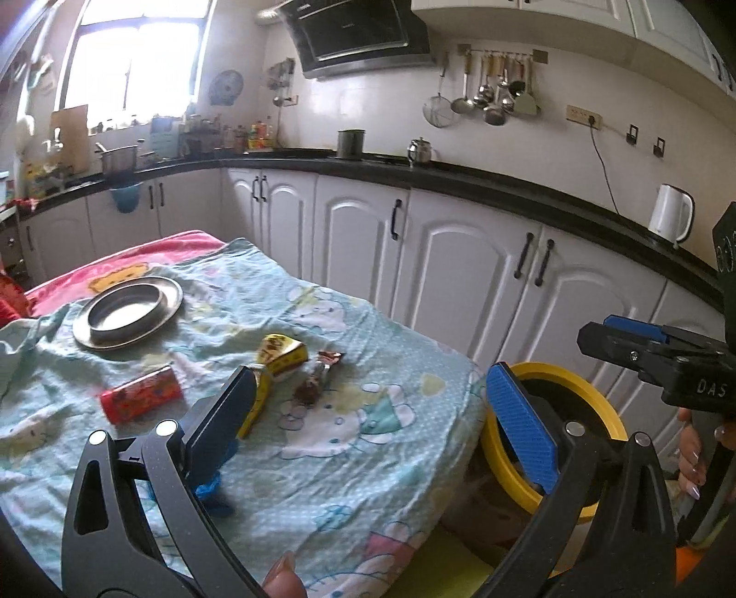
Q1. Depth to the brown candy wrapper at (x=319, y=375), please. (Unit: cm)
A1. 27.6 centimeters.

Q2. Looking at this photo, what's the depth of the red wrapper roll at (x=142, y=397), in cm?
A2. The camera is 19.1 centimeters from the red wrapper roll at (x=142, y=397).

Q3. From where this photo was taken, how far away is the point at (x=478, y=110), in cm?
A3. 102.5 centimeters or so.

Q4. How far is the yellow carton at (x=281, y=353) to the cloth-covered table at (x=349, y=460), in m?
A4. It's about 0.129 meters.

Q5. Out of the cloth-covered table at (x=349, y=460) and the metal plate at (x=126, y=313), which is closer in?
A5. Going with the cloth-covered table.

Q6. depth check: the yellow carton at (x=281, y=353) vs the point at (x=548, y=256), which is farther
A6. That's the point at (x=548, y=256).

